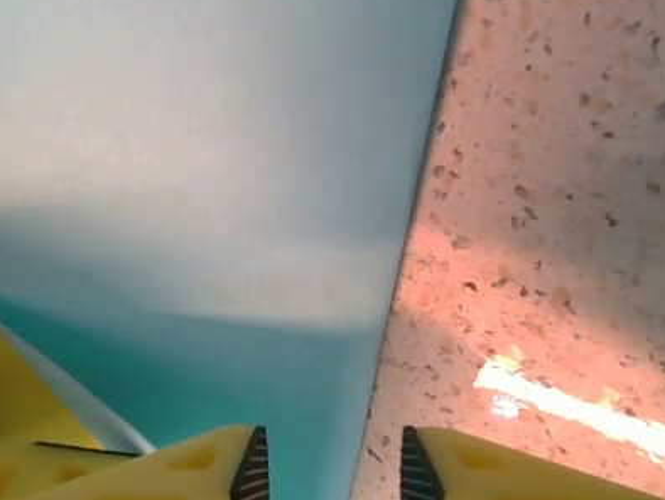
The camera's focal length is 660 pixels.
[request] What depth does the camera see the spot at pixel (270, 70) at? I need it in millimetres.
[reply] About 126 mm from the camera.
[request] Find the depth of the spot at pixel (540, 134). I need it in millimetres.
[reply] The spot at pixel (540, 134) sits about 105 mm away.
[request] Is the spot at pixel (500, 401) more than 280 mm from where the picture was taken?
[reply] no
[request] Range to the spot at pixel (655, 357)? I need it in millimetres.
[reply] I'd estimate 105 mm.
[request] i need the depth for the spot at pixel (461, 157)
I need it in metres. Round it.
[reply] 0.11 m.
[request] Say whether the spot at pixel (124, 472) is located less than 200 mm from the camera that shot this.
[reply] yes
